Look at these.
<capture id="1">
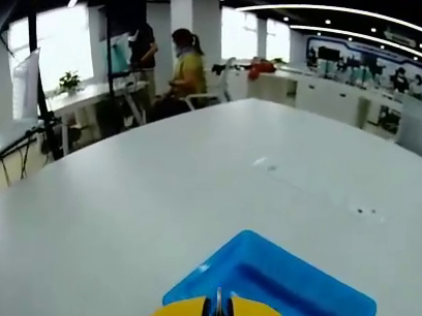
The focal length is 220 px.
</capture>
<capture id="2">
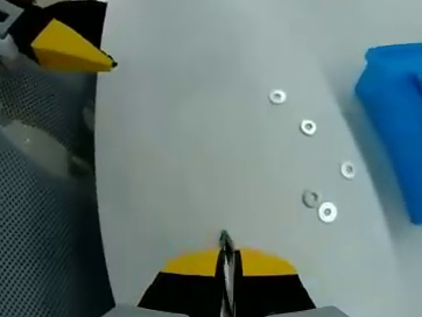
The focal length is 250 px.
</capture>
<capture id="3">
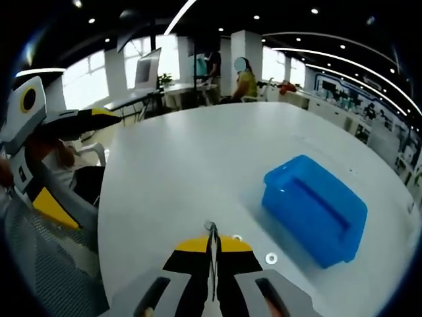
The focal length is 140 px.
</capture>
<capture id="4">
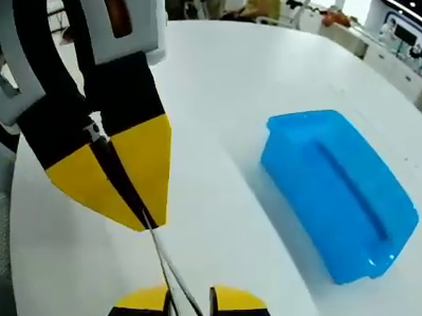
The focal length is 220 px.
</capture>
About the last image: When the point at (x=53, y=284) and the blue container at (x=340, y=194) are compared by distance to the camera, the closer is the point at (x=53, y=284).
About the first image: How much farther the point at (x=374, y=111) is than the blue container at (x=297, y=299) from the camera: 117.6 inches.
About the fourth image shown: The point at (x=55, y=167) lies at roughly 2.6 inches from the camera.
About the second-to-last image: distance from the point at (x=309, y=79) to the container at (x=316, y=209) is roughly 277.4 inches
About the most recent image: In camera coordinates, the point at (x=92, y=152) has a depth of 2.7 inches.
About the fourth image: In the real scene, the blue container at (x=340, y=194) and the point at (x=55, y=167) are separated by 10.3 inches, point to point.
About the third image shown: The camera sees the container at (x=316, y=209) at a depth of 7.2 inches.
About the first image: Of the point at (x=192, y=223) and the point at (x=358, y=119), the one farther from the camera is the point at (x=358, y=119).
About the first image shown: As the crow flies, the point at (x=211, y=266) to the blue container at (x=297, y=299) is 4.1 inches.
